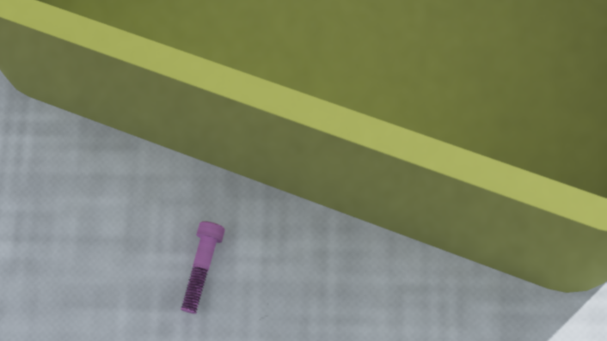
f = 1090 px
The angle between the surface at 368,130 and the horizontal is 0 degrees.
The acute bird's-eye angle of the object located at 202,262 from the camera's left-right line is 76 degrees.
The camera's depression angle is 73 degrees.
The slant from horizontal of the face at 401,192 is 90 degrees.
